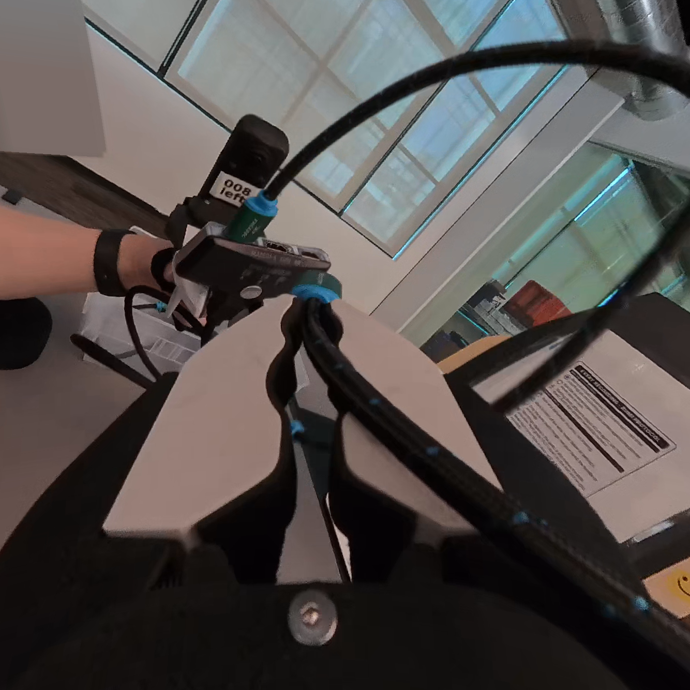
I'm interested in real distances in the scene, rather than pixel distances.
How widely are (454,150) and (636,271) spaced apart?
3684 mm

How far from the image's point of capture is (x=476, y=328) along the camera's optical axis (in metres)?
4.194

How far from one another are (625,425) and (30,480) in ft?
1.885

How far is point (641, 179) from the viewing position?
419.5cm

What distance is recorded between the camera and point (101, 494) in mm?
67

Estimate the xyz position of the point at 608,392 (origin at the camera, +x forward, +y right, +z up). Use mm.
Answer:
(487, 289, -51)

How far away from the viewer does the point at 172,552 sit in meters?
0.061

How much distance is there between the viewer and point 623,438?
455 millimetres

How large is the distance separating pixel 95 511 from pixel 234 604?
0.030 meters

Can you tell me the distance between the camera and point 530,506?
70mm

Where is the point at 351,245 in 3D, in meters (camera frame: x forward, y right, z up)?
(3.508, 0.034, 0.857)

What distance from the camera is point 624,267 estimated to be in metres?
5.066

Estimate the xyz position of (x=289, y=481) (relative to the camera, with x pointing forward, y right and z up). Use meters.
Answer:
(0.074, -0.010, -0.024)

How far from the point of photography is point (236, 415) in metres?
0.084

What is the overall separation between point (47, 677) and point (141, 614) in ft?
0.033

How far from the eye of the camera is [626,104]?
3.116 meters

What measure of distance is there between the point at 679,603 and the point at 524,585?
17.28 inches

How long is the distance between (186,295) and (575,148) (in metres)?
3.700
